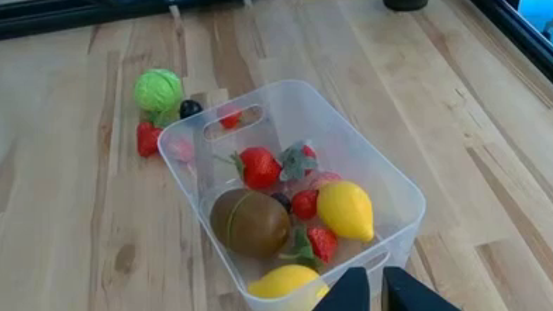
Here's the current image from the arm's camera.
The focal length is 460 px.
If the picture were gradually cropped from its left side, which of the yellow lemon @ 344,200 or the brown oval toy @ 249,218 would survive longer?
The yellow lemon.
Going to the yellow lemon @ 344,200 after the brown oval toy @ 249,218, would the gripper head left or right?
Right.
